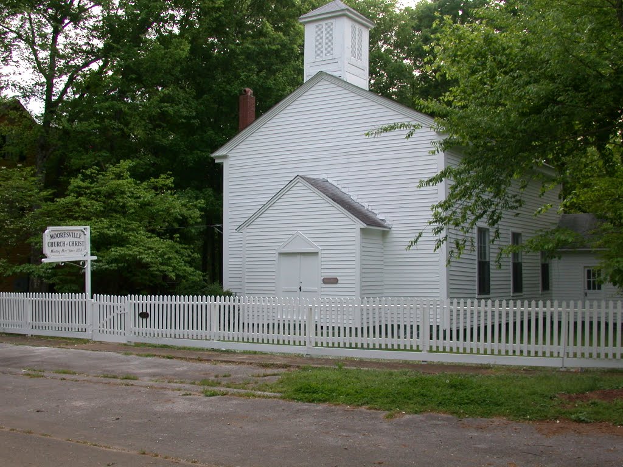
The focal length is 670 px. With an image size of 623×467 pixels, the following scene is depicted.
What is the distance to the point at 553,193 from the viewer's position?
1147 inches

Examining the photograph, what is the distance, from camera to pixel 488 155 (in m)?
11.0

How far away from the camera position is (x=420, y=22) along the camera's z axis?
42188 mm

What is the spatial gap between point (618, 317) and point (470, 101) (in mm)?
4706

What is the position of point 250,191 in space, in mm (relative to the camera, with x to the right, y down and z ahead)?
(-2112, -1475, 23266)

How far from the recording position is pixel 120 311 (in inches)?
671

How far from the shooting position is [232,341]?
50.6 ft

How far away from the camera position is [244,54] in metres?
31.2

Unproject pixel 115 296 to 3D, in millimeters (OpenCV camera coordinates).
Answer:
(-5113, 1641, 17375)

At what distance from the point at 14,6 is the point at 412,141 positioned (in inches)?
655

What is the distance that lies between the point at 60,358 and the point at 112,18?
59.7ft

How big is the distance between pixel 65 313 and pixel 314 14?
42.4 ft

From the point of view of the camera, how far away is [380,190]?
2066cm

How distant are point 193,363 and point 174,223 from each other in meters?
11.4

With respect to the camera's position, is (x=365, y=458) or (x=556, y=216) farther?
(x=556, y=216)

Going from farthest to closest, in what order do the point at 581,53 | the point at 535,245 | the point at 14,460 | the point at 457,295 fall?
the point at 457,295 → the point at 535,245 → the point at 581,53 → the point at 14,460

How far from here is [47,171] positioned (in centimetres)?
3086

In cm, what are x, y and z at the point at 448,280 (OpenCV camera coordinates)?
(399, 136, 1948)

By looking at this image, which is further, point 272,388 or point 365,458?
point 272,388

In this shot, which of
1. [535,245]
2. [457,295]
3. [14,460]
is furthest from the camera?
[457,295]

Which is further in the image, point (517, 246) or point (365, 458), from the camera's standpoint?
point (517, 246)

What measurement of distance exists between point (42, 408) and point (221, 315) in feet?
21.0

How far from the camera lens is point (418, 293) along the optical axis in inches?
779
